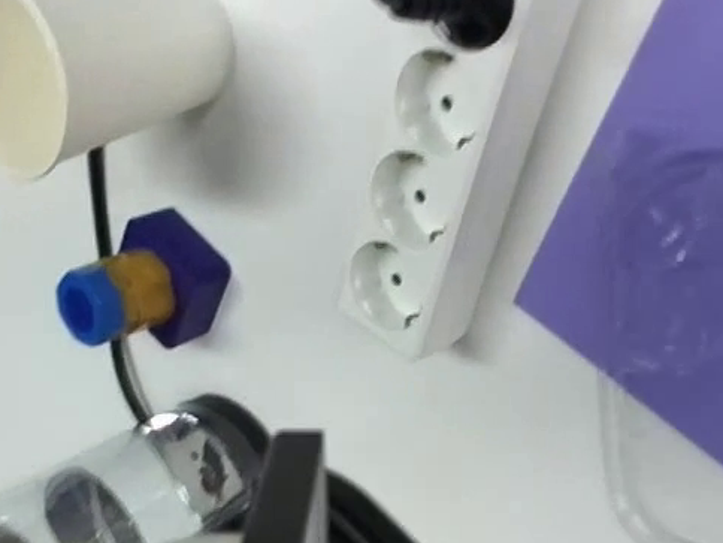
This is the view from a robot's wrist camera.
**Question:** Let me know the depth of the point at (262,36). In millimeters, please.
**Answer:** 532

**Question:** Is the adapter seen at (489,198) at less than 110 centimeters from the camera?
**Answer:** Yes

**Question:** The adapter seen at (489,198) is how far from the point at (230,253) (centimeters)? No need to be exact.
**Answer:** 19

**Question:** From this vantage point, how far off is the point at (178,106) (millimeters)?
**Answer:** 537

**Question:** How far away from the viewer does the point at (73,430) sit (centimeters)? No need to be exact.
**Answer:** 76

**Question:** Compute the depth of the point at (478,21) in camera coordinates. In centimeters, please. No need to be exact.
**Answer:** 40

